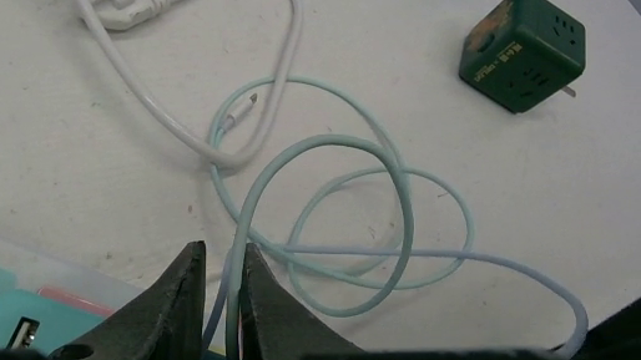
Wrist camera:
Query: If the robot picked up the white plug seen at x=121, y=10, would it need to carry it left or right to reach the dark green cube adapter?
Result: right
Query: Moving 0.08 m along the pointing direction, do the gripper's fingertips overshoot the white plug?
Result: no
